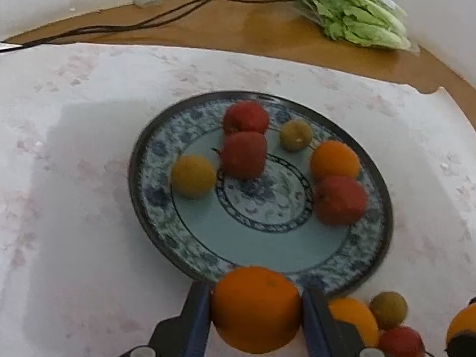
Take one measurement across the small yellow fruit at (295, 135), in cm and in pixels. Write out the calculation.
True size ≈ 2.5 cm
Endpoints: (279, 135), (313, 135)
Size in the image = 313 - 279 = 34 px
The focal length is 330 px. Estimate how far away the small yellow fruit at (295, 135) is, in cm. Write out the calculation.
Depth = focal length · true size / size in the image = 330 · 2.5 / 34 = 24.3 cm
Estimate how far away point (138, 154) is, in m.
0.19
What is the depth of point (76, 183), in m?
0.19
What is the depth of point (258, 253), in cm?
18.7
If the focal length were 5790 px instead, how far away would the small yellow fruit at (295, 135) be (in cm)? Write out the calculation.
Depth = focal length · true size / size in the image = 5790 · 2.5 / 34 = 425.7 cm
